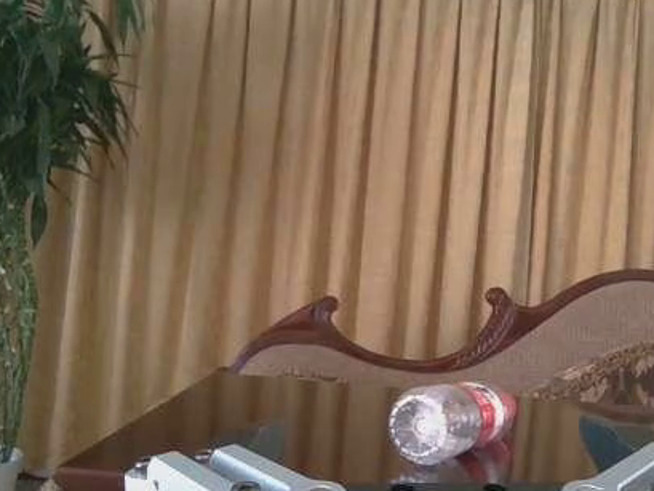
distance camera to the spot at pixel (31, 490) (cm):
258
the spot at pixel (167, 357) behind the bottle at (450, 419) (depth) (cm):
217
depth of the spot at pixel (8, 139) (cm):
195
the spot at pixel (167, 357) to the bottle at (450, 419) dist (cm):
232
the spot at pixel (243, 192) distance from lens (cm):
267
